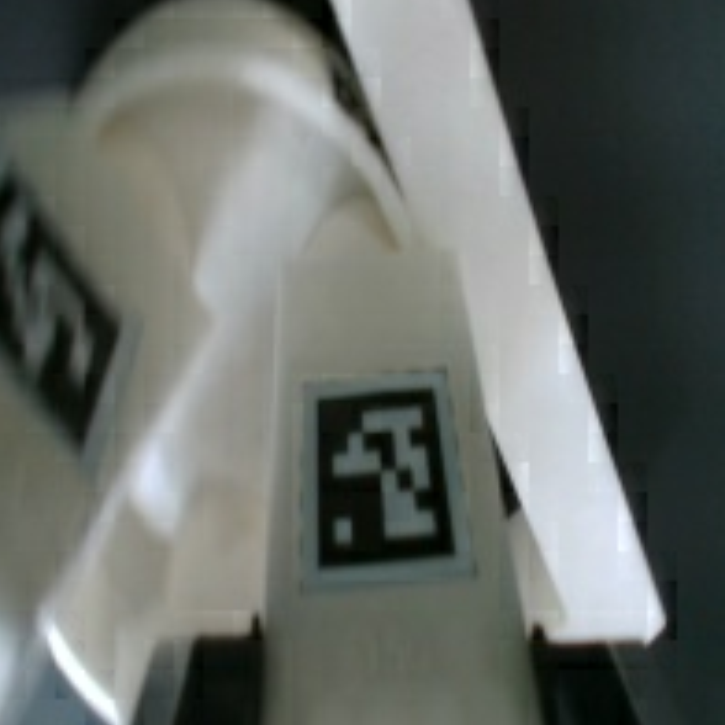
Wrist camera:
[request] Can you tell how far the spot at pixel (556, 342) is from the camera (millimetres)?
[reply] 129 mm or so.
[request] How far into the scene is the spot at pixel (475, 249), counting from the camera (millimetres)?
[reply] It's about 122 mm away.
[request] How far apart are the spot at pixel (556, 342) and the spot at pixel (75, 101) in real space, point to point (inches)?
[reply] That's roughly 4.4 in.
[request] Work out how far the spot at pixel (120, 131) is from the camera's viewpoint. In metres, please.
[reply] It's 0.133 m away.
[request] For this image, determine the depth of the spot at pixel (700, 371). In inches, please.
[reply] It's 6.7 in away.
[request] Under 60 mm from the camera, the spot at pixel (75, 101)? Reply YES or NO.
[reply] NO
